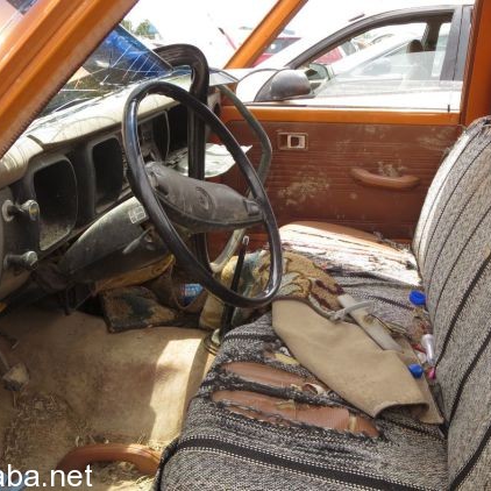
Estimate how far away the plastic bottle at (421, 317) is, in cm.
219.3
